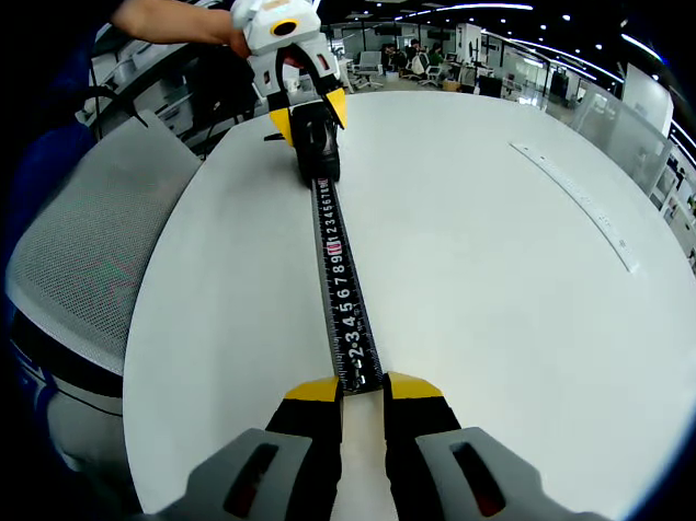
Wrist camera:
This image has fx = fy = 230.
From the camera's point of view, is point (237,278) more than 0.33 m away?

no

Estimate the camera's range to point (364,340). (Unit: m) Just the number.

0.120

Give me the range from the camera to point (506,421). (Unit: m) Just the number.

0.088

Could you check if point (499,359) is closer to the camera than 0.09 m?

no

Check: point (236,246) nearer than 0.3 m to camera?

yes

